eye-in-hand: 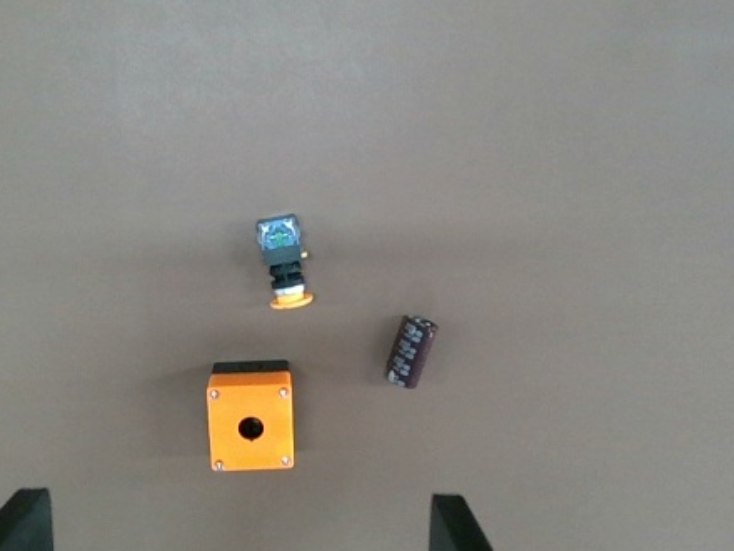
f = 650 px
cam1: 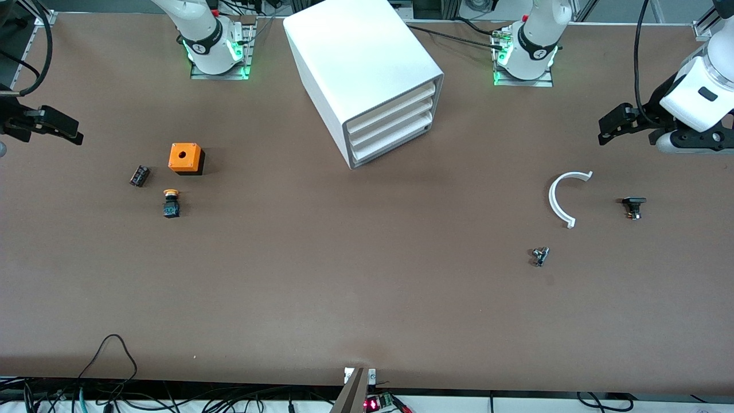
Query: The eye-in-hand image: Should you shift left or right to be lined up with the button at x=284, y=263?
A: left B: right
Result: B
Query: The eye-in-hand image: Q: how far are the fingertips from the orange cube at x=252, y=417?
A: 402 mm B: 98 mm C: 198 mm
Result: A
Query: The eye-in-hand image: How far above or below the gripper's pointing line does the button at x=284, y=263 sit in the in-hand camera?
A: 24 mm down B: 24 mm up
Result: B
